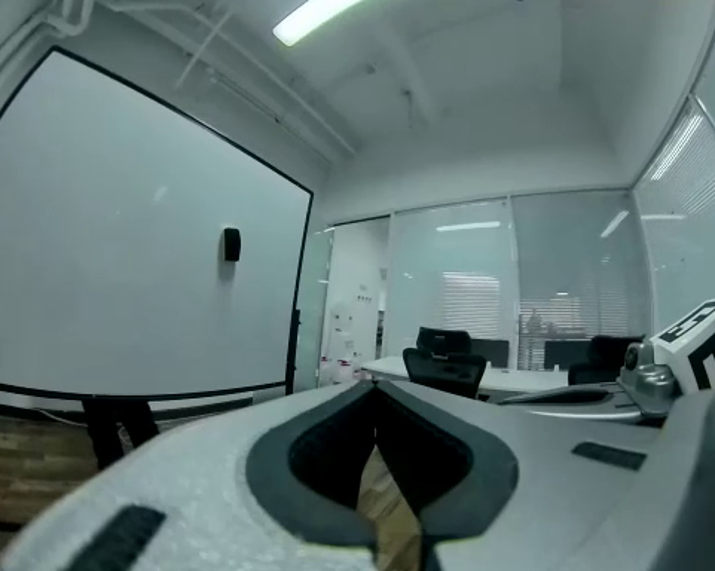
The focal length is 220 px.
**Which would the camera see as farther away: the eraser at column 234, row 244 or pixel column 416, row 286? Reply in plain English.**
Farther: pixel column 416, row 286

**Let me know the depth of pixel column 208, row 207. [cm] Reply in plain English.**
About 62 centimeters.

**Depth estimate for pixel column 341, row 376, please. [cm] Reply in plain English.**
The depth is 262 centimeters.

